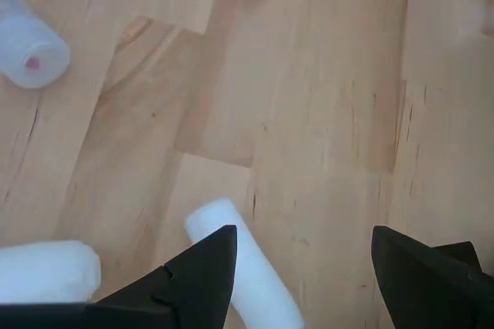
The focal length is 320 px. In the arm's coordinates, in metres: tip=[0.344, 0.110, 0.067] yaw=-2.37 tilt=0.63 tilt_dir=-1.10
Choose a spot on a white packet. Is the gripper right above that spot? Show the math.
White packet: at (244, 274)
Going straight down, the gripper lands at: (267, 246)
Offset right in the image ≈ -0.015 m
Offset up in the image ≈ -0.015 m
Image right, in the arm's axes = (cos(yaw), sin(yaw)) = (cos(-2.37), sin(-2.37)) = (-0.717, -0.697)
Image up, in the arm's axes = (-sin(yaw), cos(yaw)) = (0.697, -0.717)
Move = offset right × image right + offset up × image up = -0.015 × (-0.717, -0.697) + (-0.015) × (0.697, -0.717) = (0.000, 0.021) m
New position = tip + move = (0.344, 0.110) + (0.000, 0.021) = (0.344, 0.131) m
Length of the move = √(0.000² + 0.021²) = 0.021 m
Lined up (within 0.02 m)? 0.021 ≥ 0.02, so no
